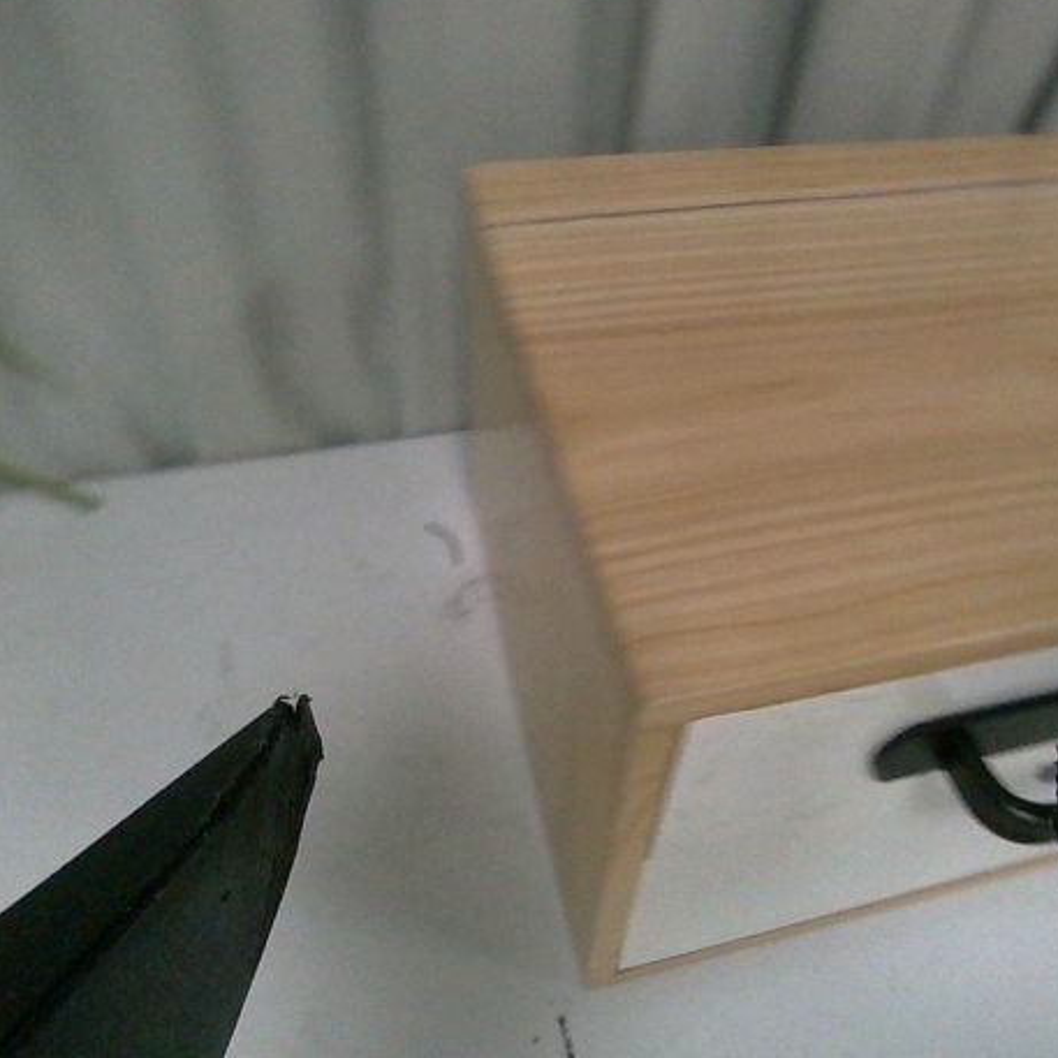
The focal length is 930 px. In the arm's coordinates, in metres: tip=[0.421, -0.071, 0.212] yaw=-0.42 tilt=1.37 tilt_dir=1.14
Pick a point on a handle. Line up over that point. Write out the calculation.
Handle: at (952, 744)
Going straight down, the gripper lands at: (603, 1013)
Offset right in the image ≈ 0.102 m
Offset up in the image ≈ 0.088 m
Image right, in the arm's axes = (cos(yaw), sin(yaw)) = (cos(-0.42), sin(-0.42)) = (0.913, -0.408)
Image up, in the arm's axes = (-sin(yaw), cos(yaw)) = (0.408, 0.913)
Move = offset right * image right + offset up * image up = 0.102 * (0.913, -0.408) + 0.088 * (0.408, 0.913) = (0.129, 0.039) m
Goal = tip + move = (0.421, -0.071) + (0.129, 0.039) = (0.550, -0.032) m
Length of the move = sqrt(0.129^2 + 0.039^2) = 0.135 m
Lined up already (within 0.02 m)? 0.135 >= 0.02, so no
